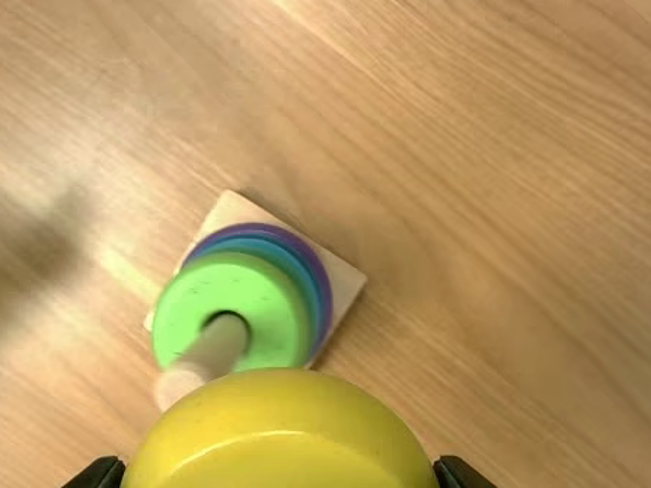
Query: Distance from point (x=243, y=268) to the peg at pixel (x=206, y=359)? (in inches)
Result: 1.6 in.
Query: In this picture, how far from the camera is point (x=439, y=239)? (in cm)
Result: 30.6 cm.
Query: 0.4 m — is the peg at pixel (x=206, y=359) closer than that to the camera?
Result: Yes.
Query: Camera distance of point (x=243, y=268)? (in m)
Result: 0.186 m.
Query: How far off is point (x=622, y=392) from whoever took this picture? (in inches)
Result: 12.2 in.
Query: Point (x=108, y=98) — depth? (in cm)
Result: 29.8 cm.
